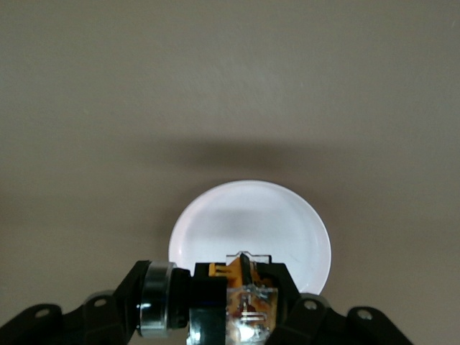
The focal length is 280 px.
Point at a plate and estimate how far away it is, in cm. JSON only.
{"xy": [252, 215], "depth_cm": 32.3}
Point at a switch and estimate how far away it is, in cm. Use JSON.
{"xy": [241, 301], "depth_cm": 12.7}
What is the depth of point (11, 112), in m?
0.31
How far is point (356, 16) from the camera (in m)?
0.28
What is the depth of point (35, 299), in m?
0.36
